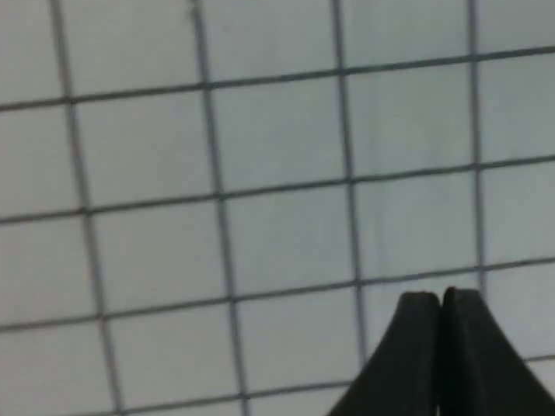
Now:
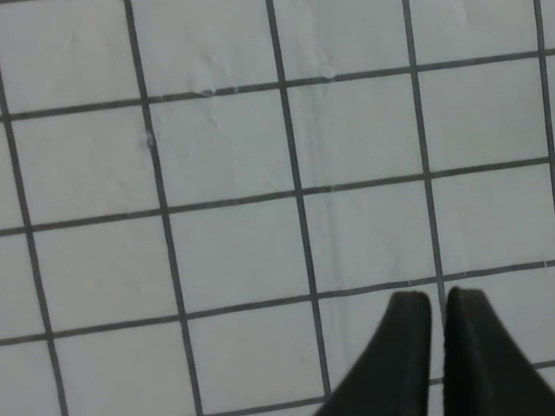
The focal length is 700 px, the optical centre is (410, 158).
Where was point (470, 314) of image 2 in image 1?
on the gripper
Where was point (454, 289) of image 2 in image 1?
on the gripper
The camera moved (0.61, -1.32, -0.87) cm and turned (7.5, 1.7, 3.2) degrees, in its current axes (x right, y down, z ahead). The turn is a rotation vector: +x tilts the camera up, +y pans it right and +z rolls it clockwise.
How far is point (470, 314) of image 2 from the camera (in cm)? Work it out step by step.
In image 1: it moves with the camera, so can't triangulate
Estimated depth ≈ 10.5 cm
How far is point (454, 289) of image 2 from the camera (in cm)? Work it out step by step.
In image 1: it moves with the camera, so can't triangulate
Estimated depth ≈ 11.5 cm
